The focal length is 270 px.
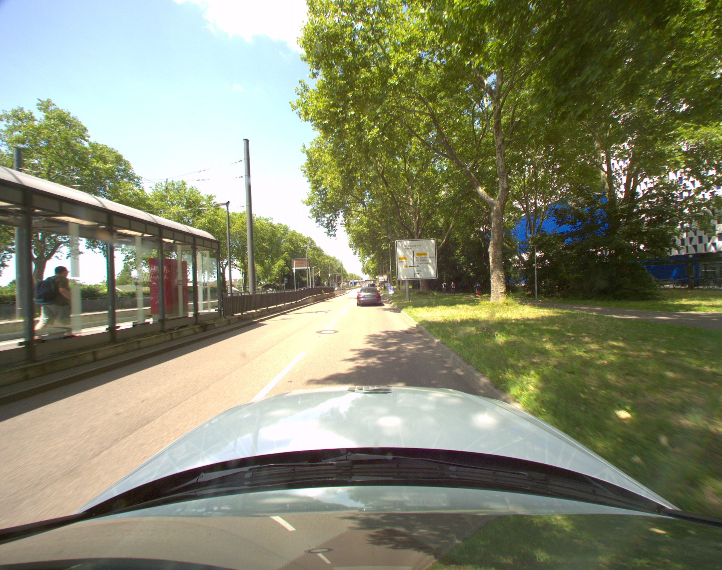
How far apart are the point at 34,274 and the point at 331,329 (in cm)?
695

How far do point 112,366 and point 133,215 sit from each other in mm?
3731

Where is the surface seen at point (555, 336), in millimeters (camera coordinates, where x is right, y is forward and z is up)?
(4070, 5797, -1118)

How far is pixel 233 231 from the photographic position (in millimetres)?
49197

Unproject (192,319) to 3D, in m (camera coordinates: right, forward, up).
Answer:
(-5.43, 8.44, -1.11)

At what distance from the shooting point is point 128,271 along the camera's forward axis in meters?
35.9

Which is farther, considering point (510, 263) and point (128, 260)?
point (510, 263)

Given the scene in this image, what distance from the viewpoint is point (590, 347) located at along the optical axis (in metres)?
4.90

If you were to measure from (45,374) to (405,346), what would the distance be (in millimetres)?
6715

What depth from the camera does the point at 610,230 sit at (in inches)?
754

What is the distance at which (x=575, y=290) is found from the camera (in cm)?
2247

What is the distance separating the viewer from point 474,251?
154 feet

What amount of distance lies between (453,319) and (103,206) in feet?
32.3

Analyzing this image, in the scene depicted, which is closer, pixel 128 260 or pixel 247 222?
pixel 247 222

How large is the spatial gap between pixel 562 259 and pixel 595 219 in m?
3.35

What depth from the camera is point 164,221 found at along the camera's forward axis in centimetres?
794

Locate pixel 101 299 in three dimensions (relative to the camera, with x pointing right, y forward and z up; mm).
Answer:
(-29940, 30619, -1796)

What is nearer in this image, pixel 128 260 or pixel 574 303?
pixel 574 303

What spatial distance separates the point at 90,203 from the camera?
5.62 metres

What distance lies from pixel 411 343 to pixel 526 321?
3.84 meters

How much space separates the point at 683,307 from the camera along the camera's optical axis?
12.6 metres

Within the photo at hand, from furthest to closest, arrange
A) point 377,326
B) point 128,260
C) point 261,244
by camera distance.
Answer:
point 261,244 → point 128,260 → point 377,326

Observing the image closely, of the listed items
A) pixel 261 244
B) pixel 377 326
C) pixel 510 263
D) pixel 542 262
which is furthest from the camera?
pixel 261 244
